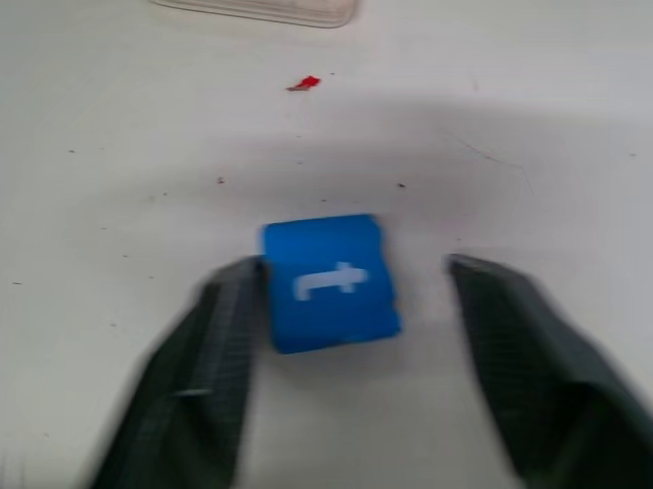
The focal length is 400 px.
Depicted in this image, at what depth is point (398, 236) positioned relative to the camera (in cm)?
11.2

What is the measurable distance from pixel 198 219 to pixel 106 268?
0.025 metres

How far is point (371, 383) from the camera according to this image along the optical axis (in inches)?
3.81

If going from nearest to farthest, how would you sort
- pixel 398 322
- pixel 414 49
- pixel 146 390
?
pixel 146 390, pixel 398 322, pixel 414 49

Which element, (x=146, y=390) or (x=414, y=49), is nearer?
(x=146, y=390)

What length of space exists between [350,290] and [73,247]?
2.72 inches

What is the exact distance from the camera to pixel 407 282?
0.357 feet

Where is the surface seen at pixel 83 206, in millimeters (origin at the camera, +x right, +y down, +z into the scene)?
(-60, -10, 101)

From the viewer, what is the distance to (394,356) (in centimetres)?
10.1

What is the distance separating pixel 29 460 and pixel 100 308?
0.035 metres

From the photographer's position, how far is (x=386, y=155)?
11.8 centimetres

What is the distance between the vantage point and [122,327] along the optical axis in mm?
96

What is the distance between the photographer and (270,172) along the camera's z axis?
4.39 inches

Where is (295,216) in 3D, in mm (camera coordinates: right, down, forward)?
(-7, -7, 110)

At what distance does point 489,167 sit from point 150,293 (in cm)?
10.3

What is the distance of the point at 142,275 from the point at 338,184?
0.057 m

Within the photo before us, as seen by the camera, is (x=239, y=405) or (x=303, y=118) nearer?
(x=239, y=405)

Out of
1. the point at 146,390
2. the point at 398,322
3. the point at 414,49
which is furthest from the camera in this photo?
the point at 414,49

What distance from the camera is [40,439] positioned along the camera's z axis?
0.088 meters

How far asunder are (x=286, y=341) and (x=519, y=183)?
0.282 ft

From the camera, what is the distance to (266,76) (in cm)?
11.7

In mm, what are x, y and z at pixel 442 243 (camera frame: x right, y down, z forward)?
(34, 0, 113)

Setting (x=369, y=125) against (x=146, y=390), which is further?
(x=369, y=125)
